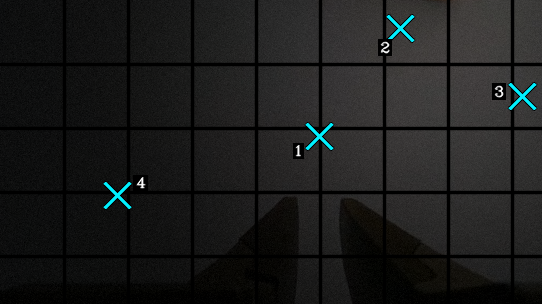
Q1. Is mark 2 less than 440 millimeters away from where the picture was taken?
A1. yes

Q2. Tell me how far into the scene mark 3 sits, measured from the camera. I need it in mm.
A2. 358

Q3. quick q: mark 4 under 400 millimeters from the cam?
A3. yes

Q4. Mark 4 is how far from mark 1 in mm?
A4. 142

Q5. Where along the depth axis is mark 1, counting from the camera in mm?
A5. 262

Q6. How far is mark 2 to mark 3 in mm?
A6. 159

